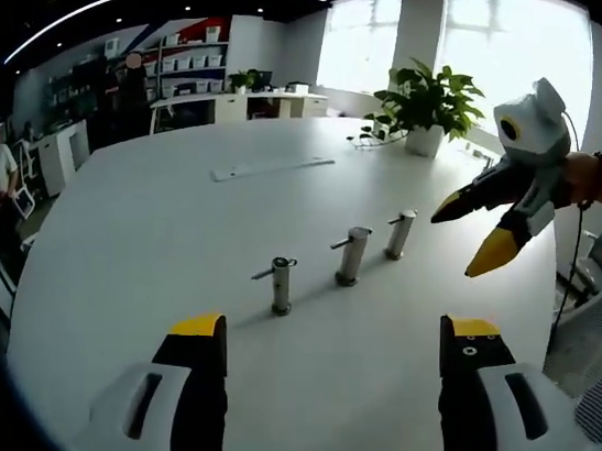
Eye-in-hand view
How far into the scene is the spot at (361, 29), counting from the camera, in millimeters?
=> Roughly 2717 mm
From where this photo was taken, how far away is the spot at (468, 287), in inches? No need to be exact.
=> Roughly 9 in
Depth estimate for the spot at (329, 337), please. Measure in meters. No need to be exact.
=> Roughly 0.19 m
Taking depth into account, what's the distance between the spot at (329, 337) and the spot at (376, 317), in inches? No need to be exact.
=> Roughly 2 in
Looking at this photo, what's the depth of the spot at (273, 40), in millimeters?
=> Roughly 4336 mm
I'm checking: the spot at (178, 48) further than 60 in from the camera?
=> Yes
